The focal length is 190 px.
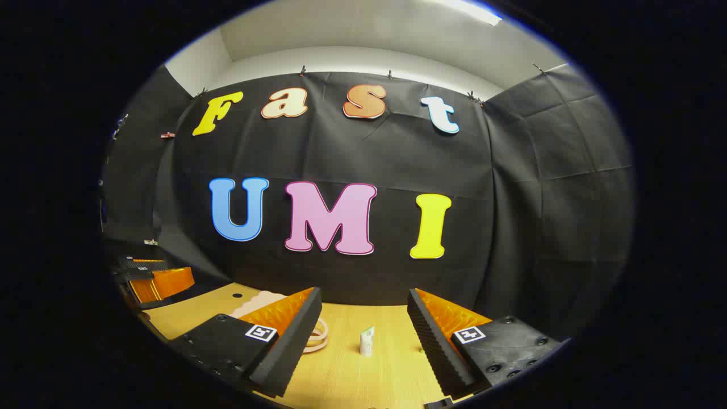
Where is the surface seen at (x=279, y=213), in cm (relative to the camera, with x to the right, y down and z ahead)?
(-34.5, 2.1, 68.3)

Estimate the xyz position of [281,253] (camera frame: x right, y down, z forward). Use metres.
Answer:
(-0.349, 0.213, 0.698)

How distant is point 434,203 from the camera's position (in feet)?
2.371

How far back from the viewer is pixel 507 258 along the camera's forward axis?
0.641m

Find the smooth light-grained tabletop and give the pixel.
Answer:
[341,375]

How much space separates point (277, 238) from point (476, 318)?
0.753 metres

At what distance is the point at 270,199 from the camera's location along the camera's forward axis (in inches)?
26.63

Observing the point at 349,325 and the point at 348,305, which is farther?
the point at 348,305

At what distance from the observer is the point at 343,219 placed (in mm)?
692

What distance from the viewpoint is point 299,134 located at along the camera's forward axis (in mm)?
709

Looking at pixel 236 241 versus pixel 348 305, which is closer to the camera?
pixel 236 241

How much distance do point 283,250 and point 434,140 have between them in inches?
35.08

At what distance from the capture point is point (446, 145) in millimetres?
779

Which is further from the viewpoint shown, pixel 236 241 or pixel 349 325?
pixel 236 241

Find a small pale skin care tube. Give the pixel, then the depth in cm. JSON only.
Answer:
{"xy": [367, 341], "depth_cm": 36.0}

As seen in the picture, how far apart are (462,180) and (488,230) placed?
31.0cm

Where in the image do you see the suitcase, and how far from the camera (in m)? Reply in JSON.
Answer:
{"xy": [255, 302], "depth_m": 0.459}

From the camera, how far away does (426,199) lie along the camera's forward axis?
2.364ft

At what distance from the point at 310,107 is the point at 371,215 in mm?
657

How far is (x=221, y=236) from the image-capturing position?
0.660 meters
